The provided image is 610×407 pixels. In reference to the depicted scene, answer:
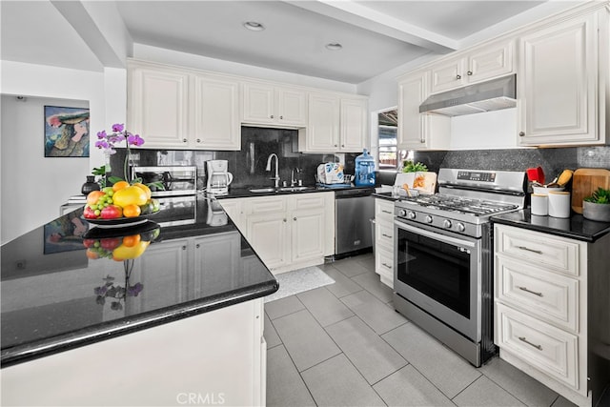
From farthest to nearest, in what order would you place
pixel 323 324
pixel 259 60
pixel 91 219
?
pixel 259 60
pixel 323 324
pixel 91 219

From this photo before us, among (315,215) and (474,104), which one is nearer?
(474,104)

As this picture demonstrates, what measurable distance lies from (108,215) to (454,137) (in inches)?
117

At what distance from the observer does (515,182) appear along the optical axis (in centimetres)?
226

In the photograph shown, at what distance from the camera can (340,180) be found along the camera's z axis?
4016 millimetres

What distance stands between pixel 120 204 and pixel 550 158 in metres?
2.84

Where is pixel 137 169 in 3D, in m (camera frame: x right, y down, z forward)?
(-1.76, -0.36, 2.93)

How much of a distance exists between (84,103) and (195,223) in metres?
4.08

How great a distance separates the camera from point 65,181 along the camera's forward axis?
4.21m

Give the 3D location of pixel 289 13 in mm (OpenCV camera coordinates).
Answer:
(-136, -1645, 2422)

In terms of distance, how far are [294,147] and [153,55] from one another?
1933mm

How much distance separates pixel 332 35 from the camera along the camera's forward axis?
283cm

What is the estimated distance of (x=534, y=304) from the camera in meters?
1.63

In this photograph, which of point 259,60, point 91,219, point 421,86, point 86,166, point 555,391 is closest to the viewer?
point 91,219

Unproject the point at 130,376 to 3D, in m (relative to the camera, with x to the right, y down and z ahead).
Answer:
(-0.38, 0.38, 0.61)

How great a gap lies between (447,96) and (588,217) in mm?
1362

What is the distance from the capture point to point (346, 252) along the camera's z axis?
3719mm

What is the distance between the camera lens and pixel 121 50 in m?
2.48

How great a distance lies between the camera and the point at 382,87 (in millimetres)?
3953

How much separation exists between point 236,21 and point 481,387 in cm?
333

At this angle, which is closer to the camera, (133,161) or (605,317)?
(605,317)

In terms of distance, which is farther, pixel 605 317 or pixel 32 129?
pixel 32 129

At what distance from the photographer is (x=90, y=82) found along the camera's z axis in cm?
358
